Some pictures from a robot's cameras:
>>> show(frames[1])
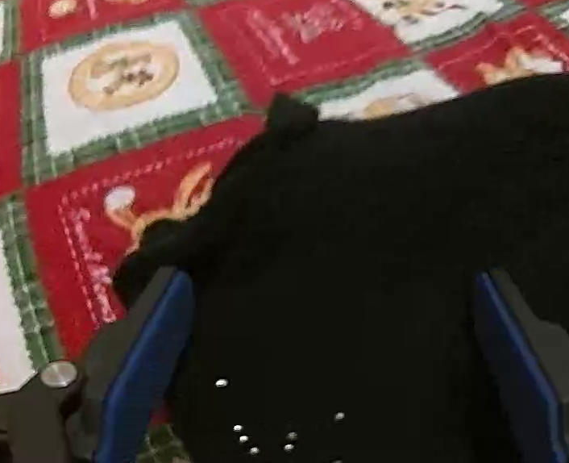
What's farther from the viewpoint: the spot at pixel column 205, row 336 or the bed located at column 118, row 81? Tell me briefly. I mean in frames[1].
The bed located at column 118, row 81, I'd say.

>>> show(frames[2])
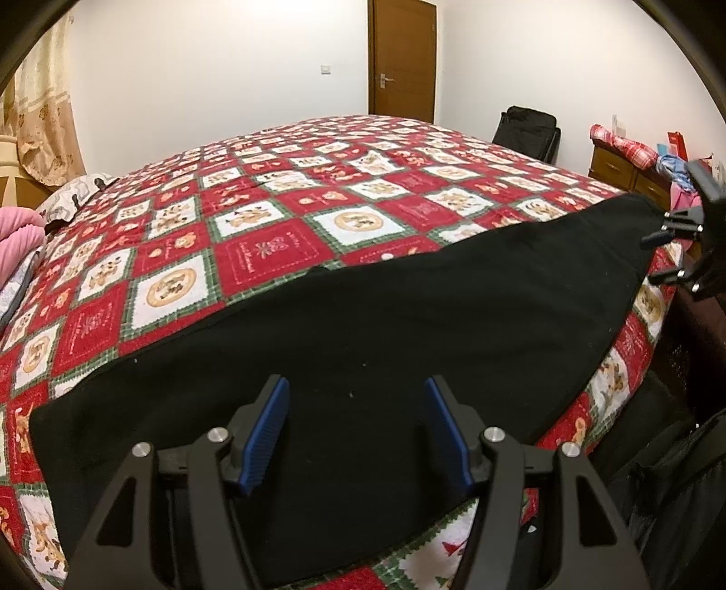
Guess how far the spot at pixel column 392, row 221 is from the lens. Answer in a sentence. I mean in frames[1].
It's 0.128 m away.

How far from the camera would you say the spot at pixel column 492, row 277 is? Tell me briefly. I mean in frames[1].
Approximately 0.103 m.

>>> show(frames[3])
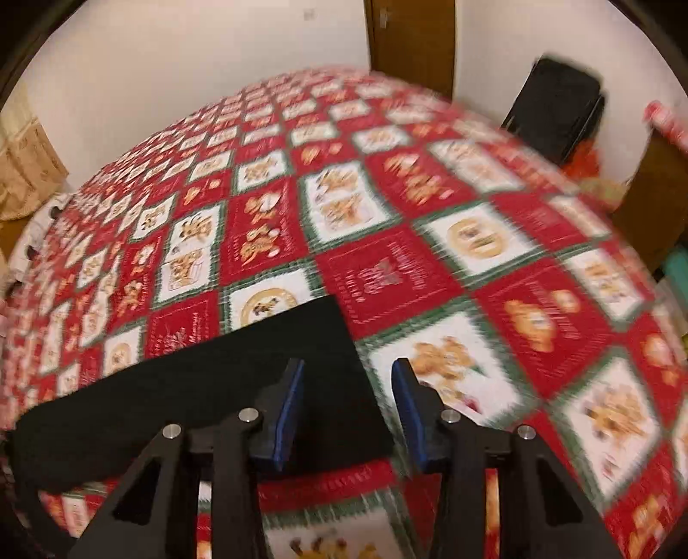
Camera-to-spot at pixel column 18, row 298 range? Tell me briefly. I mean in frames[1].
Approximately 0.145 m.

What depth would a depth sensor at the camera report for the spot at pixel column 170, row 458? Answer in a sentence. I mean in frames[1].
I'd say 0.125 m.

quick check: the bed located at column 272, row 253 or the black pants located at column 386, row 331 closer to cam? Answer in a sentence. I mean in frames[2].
That would be the black pants.

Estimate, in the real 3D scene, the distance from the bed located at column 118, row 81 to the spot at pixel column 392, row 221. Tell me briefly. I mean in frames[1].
Looks like 0.143 m.

